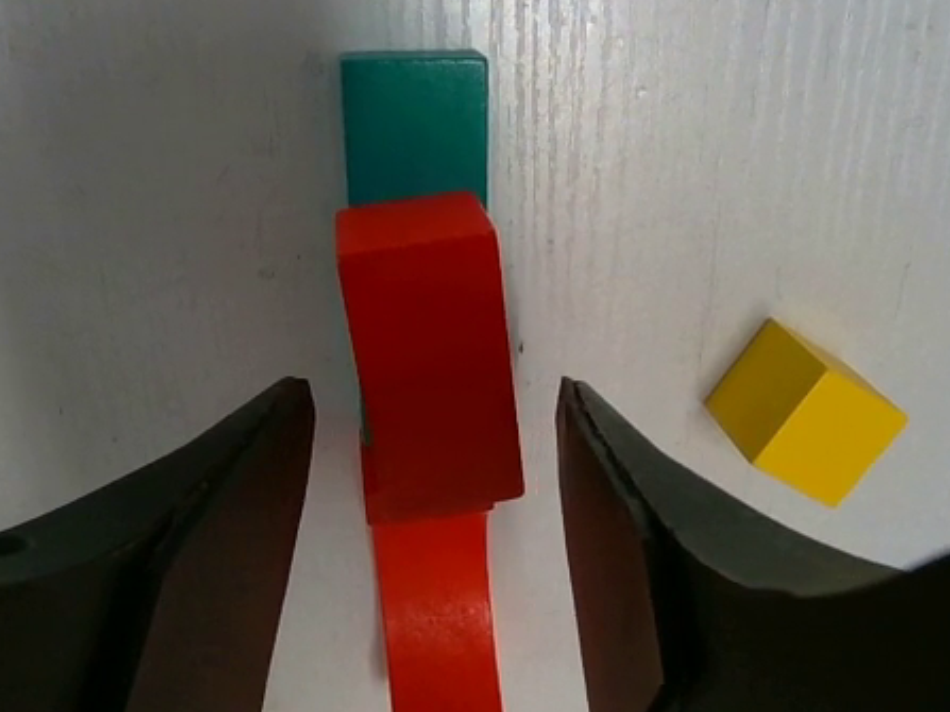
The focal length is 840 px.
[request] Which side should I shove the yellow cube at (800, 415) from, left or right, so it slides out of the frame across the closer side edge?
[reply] Left
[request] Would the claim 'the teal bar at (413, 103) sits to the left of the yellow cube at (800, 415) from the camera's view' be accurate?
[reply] Yes
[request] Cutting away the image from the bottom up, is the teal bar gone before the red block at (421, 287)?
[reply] No
